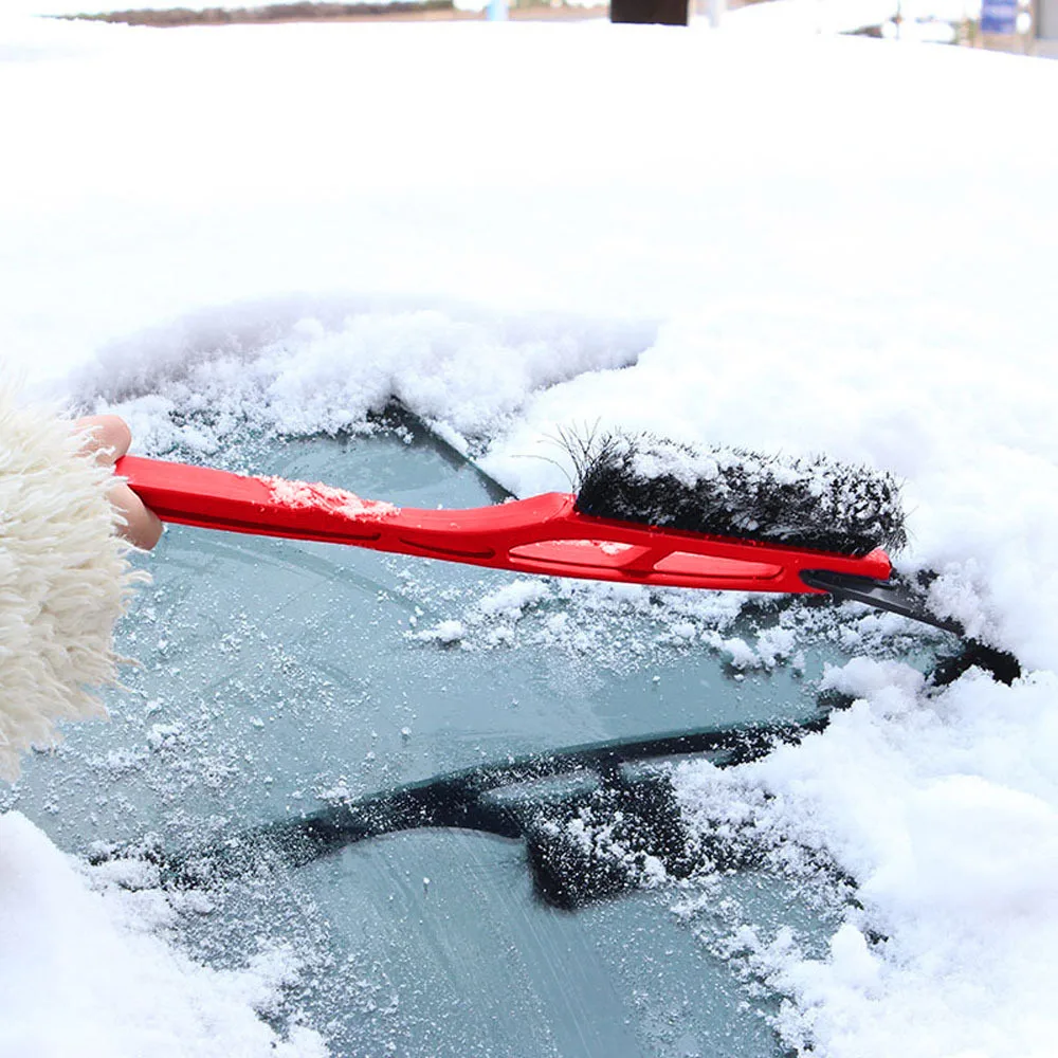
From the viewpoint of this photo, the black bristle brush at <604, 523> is 745mm away.
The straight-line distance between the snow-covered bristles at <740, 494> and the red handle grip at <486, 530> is 103mm.
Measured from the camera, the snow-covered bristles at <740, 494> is 745mm away.
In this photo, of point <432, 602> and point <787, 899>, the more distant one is point <432, 602>.
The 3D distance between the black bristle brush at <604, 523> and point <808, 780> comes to 129mm.
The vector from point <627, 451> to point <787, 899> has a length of 183mm.
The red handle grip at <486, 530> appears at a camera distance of 758mm.
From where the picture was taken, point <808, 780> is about 735mm away.
